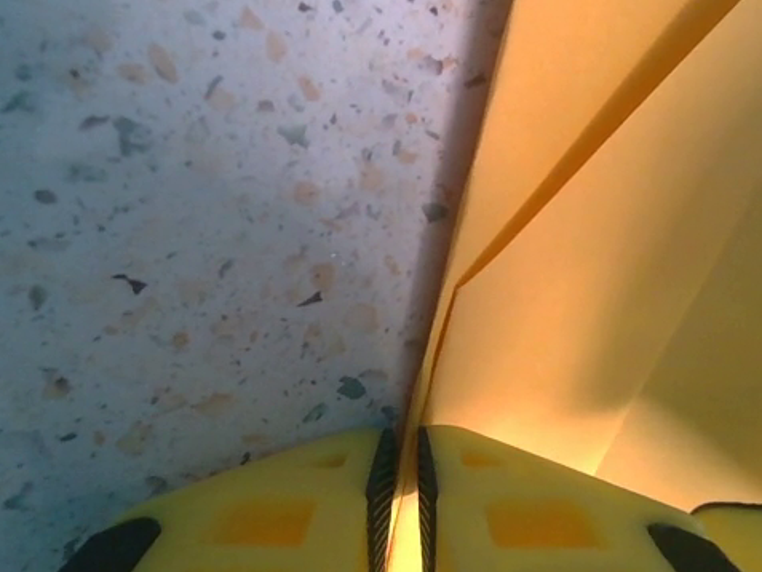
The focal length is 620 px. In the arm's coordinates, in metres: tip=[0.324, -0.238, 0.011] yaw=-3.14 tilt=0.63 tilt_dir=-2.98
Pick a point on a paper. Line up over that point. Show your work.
Paper: at (649, 259)
Spot straight below the gripper: (401, 454)
Offset right in the image ~ 0.049 m
Offset up in the image ~ 0.021 m
Image right, in the arm's axes = (cos(yaw), sin(yaw)) = (cos(-3.14), sin(-3.14)) = (-1.000, -0.002)
Image up, in the arm's axes = (-sin(yaw), cos(yaw)) = (0.002, -1.000)
Move = offset right * image right + offset up * image up = 0.049 * (-1.000, -0.002) + 0.021 * (0.002, -1.000) = (-0.049, -0.021) m
New position = tip + move = (0.324, -0.238) + (-0.049, -0.021) = (0.275, -0.259) m
Distance to move = sqrt((-0.049)**2 + (-0.021)**2) = 0.053 m
Lined up to begin with (within 0.02 m)? 0.053 >= 0.02, so no
